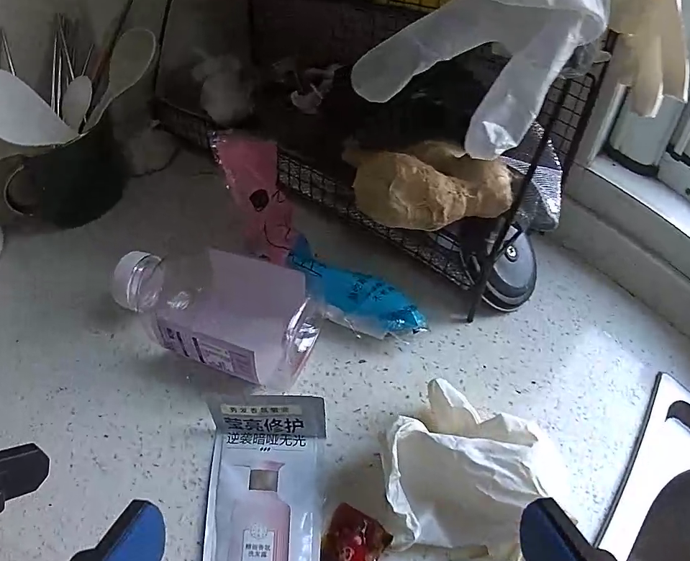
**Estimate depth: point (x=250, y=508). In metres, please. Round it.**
0.20 m

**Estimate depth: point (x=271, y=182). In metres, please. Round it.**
0.31 m

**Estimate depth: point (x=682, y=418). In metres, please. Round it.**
0.25 m

